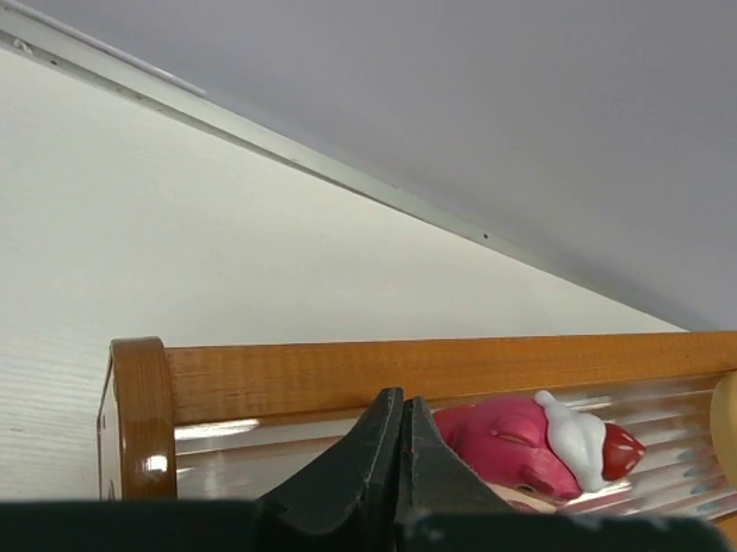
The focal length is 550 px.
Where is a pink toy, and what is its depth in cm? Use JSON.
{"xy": [534, 447], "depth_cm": 13.1}
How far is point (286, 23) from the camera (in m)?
0.387
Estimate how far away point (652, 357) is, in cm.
23.3
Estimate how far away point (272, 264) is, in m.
0.461
